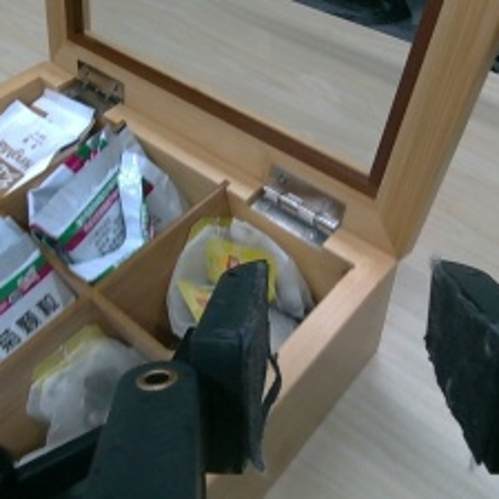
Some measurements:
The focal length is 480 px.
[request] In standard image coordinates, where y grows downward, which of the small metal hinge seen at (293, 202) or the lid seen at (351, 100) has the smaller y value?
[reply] the lid
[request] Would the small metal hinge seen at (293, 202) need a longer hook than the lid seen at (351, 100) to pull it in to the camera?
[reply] no
